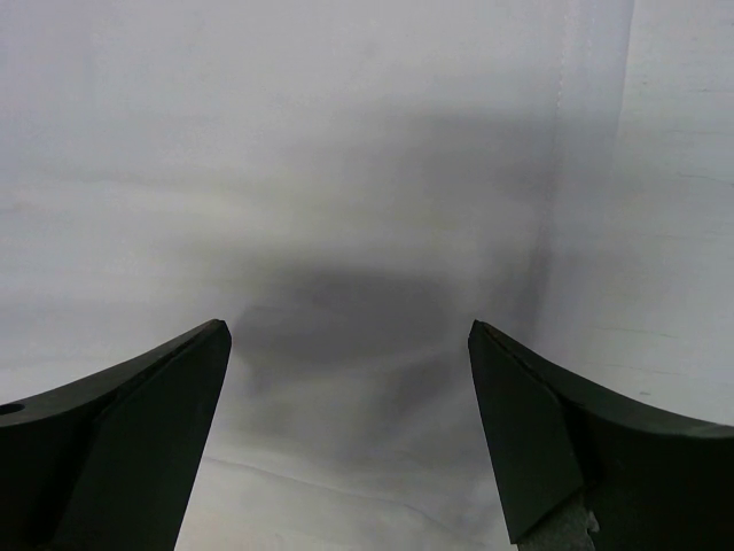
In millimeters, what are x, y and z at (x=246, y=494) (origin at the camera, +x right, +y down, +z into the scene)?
(-53, 92, 195)

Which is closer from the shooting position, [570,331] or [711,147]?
[711,147]

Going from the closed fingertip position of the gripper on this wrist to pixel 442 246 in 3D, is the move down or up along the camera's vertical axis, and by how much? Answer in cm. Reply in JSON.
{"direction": "up", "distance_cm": 2.9}

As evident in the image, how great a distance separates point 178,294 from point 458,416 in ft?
0.375

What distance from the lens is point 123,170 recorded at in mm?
154

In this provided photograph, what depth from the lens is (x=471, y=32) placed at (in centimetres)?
12.8

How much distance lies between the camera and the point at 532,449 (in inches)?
3.76

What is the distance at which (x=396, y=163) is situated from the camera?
14.2cm

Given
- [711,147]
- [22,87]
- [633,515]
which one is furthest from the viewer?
[22,87]

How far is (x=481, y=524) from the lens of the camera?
0.604 ft

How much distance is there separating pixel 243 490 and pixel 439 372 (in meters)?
0.104

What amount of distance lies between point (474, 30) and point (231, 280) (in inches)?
4.44

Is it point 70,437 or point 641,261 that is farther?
point 641,261

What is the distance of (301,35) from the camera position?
13.4 centimetres

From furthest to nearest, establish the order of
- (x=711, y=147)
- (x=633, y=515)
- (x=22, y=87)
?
1. (x=22, y=87)
2. (x=711, y=147)
3. (x=633, y=515)

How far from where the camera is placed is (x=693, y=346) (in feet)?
0.487

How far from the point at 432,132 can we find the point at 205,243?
0.087 metres

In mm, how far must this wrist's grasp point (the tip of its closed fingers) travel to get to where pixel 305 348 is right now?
26

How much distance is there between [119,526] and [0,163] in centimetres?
14.3

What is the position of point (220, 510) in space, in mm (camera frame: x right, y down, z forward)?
(-66, 102, 200)

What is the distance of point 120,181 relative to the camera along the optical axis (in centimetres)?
15.6

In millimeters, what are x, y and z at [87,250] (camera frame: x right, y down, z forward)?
(-104, -12, 166)

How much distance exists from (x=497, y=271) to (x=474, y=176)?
0.106ft

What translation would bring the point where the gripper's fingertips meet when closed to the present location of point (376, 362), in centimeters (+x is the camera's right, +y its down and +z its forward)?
(1.0, 1.3, 1.6)

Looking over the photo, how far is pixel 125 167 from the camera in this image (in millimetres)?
154

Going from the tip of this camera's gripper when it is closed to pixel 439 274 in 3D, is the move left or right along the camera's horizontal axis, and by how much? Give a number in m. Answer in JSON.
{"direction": "right", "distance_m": 0.031}

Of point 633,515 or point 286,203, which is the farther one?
point 286,203
